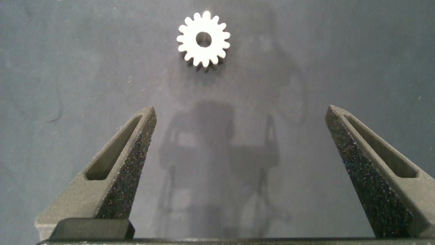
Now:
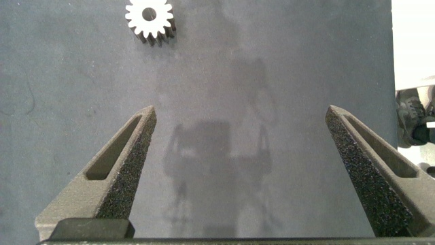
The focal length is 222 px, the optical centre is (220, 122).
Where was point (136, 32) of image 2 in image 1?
[185, 58]
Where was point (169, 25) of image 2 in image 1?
[223, 55]
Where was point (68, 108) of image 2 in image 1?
[96, 123]
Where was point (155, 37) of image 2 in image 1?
[205, 66]
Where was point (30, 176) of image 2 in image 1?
[45, 188]
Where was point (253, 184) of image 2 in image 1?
[276, 234]
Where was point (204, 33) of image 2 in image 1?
[256, 65]
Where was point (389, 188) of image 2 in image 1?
on the gripper
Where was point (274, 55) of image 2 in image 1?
[326, 101]
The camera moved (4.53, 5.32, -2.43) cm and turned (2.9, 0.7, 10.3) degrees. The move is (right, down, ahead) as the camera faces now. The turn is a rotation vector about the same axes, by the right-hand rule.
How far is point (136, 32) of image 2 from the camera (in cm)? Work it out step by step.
In image 1: (185, 58)
Lens distortion: small
Corrected for the turn = (185, 58) rotated by (-2.9, -0.7, -10.3) degrees = (173, 77)
Parallax in y = 77 - 32 = 45 px
Pixels from centre = 77 - 122 = -45 px
Depth = (focal length · move down - pixels from centre · move ahead) / parallax = (222 · 5.32 - (-45) · (-2.43)) / 45 = (1181.04 - 109.35) / 45 = 1071.69 / 45 = 23.8 cm
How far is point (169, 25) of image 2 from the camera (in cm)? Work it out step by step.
In image 1: (223, 55)
Lens distortion: small
Corrected for the turn = (223, 55) rotated by (-2.9, -0.7, -10.3) degrees = (209, 68)
Parallax in y = 68 - 25 = 43 px
Pixels from centre = 68 - 122 = -54 px
Depth = (focal length · move down - pixels from centre · move ahead) / parallax = (222 · 5.32 - (-54) · (-2.43)) / 43 = (1181.04 - 131.22) / 43 = 1049.82 / 43 = 24.4 cm
